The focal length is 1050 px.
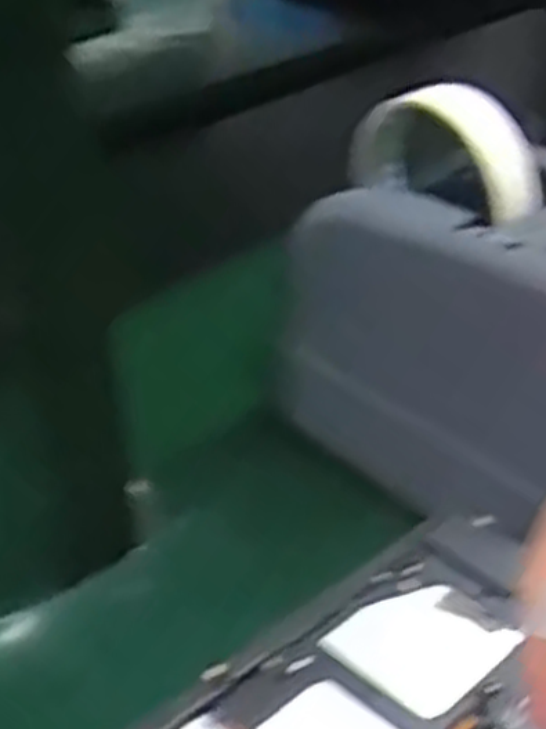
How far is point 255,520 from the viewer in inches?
17.50

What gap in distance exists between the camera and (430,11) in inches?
52.95

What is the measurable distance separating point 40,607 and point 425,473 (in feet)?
0.521

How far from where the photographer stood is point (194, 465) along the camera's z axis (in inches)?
18.83

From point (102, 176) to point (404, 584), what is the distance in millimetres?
165

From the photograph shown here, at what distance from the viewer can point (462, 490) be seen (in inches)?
16.11

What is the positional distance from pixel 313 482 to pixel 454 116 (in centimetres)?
16.3

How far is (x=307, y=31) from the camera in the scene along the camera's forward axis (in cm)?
141.2

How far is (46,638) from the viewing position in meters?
0.395

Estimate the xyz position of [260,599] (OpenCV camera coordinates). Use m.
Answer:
(-0.005, 0.094, 0.414)

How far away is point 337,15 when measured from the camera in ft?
4.538

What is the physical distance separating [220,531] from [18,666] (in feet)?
0.318

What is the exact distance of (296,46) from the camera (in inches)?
56.50

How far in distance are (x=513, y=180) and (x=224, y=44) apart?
3.740 ft

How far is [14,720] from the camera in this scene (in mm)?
381

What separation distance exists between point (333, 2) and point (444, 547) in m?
1.179

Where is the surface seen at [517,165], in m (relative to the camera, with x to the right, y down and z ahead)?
(0.096, -0.077, 0.417)

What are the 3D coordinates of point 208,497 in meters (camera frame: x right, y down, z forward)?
(-0.028, 0.058, 0.454)
